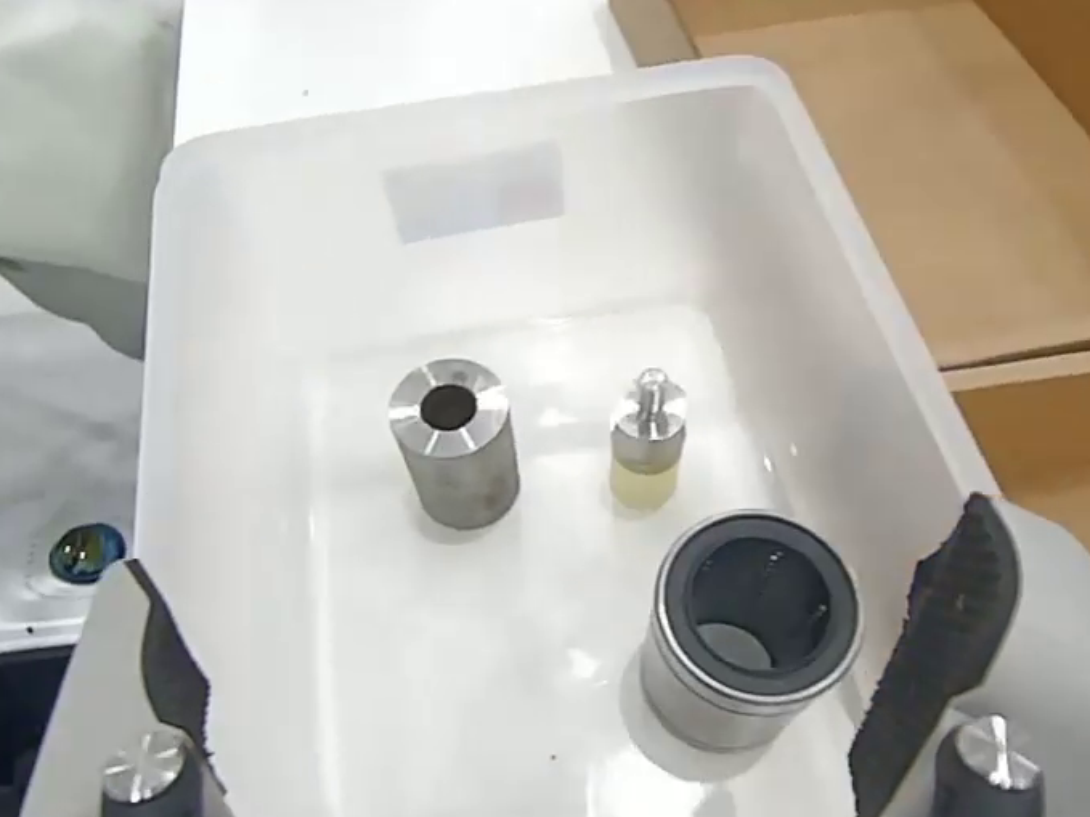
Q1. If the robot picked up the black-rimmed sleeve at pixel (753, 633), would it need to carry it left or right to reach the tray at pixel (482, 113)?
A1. Left

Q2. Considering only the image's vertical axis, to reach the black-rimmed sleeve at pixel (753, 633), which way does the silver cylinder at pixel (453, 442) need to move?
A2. Down

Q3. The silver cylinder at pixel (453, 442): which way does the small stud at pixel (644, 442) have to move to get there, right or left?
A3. Left

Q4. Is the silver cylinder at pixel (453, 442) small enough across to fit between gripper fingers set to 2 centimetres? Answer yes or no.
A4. No

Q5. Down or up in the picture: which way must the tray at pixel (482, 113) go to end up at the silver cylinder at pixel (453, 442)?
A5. Down

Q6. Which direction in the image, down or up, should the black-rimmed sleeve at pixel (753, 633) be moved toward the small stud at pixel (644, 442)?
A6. Up

